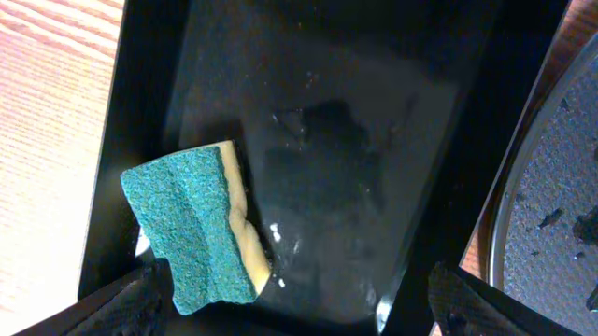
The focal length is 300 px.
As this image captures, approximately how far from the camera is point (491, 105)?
0.524 feet

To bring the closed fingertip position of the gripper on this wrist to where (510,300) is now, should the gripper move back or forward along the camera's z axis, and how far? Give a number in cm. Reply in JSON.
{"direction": "back", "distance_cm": 2.1}

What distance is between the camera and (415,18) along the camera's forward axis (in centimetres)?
16.8

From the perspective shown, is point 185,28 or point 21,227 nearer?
point 185,28

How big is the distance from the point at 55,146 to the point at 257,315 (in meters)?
0.175

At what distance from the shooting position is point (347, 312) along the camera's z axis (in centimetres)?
20.1

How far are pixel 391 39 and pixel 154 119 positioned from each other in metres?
0.145

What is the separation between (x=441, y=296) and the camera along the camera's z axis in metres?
0.088

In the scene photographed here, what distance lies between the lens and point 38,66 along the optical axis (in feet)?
0.618

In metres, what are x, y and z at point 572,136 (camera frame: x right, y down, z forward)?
(0.153, -0.018, 0.170)

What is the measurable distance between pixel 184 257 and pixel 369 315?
12.4cm

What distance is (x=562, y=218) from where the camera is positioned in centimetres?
17.8

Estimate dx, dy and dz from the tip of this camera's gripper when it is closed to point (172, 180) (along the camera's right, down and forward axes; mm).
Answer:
(-67, -27, 64)

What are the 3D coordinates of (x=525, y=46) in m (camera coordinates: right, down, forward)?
(0.108, -0.059, 0.144)

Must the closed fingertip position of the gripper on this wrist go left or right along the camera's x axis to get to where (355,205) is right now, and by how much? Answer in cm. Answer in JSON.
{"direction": "right", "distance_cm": 3.5}

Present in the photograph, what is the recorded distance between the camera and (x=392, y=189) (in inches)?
7.27

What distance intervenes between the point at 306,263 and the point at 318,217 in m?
0.033

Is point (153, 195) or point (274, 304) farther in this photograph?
point (274, 304)

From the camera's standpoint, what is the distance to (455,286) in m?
0.083

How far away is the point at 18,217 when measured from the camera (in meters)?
0.207

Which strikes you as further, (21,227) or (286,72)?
(21,227)

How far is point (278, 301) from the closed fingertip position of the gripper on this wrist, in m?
0.122

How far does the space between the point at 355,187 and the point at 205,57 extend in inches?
4.70

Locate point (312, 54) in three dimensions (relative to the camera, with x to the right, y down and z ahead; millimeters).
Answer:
(6, -66, 175)

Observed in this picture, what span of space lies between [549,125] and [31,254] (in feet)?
1.126
